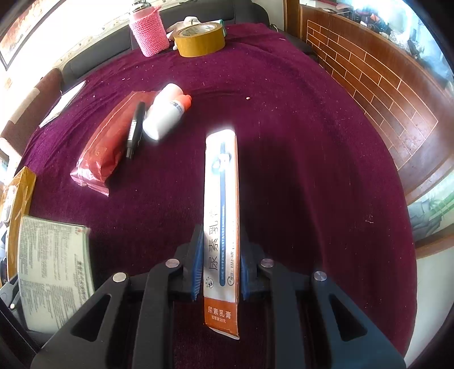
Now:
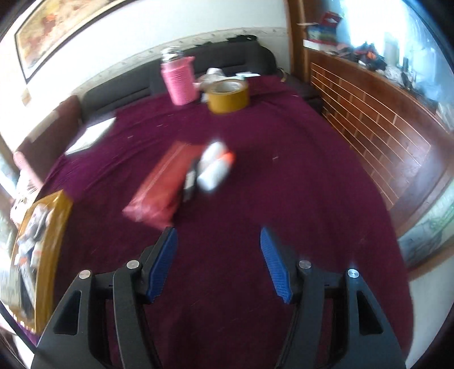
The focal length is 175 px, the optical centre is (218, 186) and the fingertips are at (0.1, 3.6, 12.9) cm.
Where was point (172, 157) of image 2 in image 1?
[121, 108]
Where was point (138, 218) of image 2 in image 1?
[81, 183]
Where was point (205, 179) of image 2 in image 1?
[149, 127]
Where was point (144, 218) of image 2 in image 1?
[85, 182]
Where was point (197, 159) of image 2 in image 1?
[147, 105]
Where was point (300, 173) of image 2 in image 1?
[281, 116]
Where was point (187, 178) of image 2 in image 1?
[131, 128]
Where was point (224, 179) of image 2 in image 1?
[175, 127]
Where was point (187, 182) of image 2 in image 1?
[131, 134]
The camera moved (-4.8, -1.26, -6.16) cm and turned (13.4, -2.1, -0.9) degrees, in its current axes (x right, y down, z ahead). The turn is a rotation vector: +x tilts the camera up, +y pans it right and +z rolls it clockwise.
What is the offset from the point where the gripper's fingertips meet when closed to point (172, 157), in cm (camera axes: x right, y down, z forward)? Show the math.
Same point in image 1: (121, 108)
Lens distortion: too large to triangulate
Depth ≈ 28.5 cm
Right of the camera ≈ -7.8 cm
Down from the camera ≈ -4.9 cm
Offset = (right, down, depth) − fingertips = (-7.8, -4.9, 28.5) − (0.1, 3.6, 12.9) = (-7.9, -8.5, 15.6) cm
Is that point where the fingertips would close? no
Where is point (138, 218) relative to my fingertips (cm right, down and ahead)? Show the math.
Same point in image 1: (81, 183)
Lens distortion: too large to triangulate
Depth ≈ 23.2 cm
Right of the camera ≈ -11.6 cm
Down from the camera ≈ 4.6 cm
Offset = (right, down, depth) − fingertips = (-11.6, 4.6, 23.2) − (0.1, 3.6, 12.9) = (-11.7, 1.0, 10.3) cm
Is that point where the fingertips would close? no
